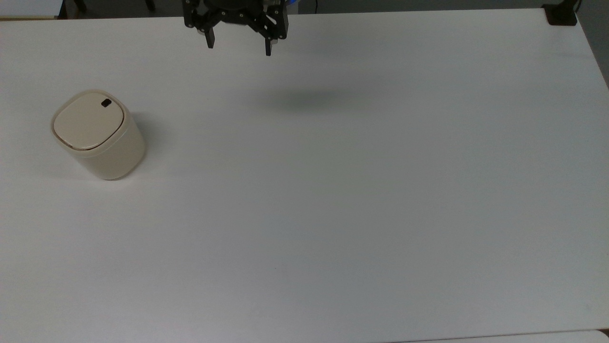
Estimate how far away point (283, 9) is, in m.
0.61
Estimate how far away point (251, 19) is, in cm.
60.2
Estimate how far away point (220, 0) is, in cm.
54.9
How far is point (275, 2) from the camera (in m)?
0.59
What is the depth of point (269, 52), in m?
0.67
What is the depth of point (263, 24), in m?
0.62
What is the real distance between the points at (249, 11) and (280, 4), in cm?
4.6
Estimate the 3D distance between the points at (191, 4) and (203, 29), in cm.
4.8
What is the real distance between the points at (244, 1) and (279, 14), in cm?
5.7
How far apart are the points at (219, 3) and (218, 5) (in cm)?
0.5
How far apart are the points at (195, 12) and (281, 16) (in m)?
0.14
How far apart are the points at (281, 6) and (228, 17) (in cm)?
8.0
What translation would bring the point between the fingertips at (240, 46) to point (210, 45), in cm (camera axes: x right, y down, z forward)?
-4.5, 0.0, -1.1
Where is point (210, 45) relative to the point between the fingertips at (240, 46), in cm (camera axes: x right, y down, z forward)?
-4.5, 0.1, -1.1
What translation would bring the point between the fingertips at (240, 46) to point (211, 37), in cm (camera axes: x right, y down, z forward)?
-4.3, -1.0, -1.5
